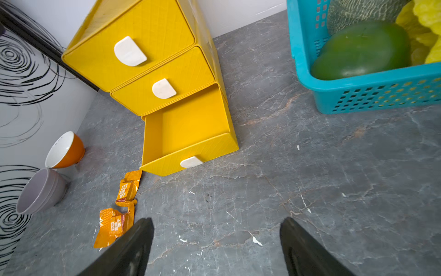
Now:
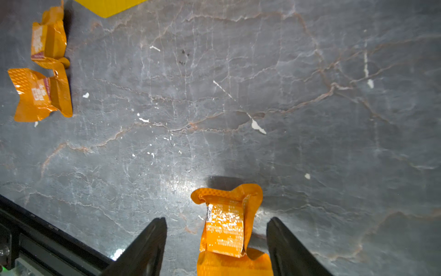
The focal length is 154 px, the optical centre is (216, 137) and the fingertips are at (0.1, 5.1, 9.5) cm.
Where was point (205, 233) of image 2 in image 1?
out of view
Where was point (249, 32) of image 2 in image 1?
[242, 184]
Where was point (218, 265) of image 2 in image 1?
out of view
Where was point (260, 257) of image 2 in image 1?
out of view
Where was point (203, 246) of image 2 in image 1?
out of view
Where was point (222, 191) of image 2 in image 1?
out of view
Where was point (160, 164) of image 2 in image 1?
out of view
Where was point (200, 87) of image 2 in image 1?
[219, 215]
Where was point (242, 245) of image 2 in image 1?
out of view
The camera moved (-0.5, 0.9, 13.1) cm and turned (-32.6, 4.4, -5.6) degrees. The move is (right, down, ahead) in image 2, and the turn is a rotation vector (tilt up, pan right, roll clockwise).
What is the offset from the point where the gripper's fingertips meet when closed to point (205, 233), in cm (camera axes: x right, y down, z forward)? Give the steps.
Match in image 1: out of view, so can't triangulate
Estimated depth ≈ 13.8 cm
Right of the camera ≈ -0.9 cm
Down from the camera ≈ 8.0 cm
From the fingertips = (right, down, depth) - fingertips = (-0.9, 8.0, 13.8) - (0.1, 5.1, 9.5) = (-1.0, 2.9, 4.3) cm
Is that point where the fingertips would close? no
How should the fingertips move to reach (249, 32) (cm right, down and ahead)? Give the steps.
Match in image 1: (242, 184)
Lens distortion: small, but non-square pixels can throw off triangulation
Estimated depth ≈ 13.7 cm
Right of the camera ≈ 3.0 cm
Down from the camera ≈ -8.7 cm
From the fingertips = (right, down, depth) - fingertips = (3.0, -8.7, 13.7) - (0.1, 5.1, 9.5) = (2.9, -13.8, 4.2) cm
Is that point where the fingertips would close? no
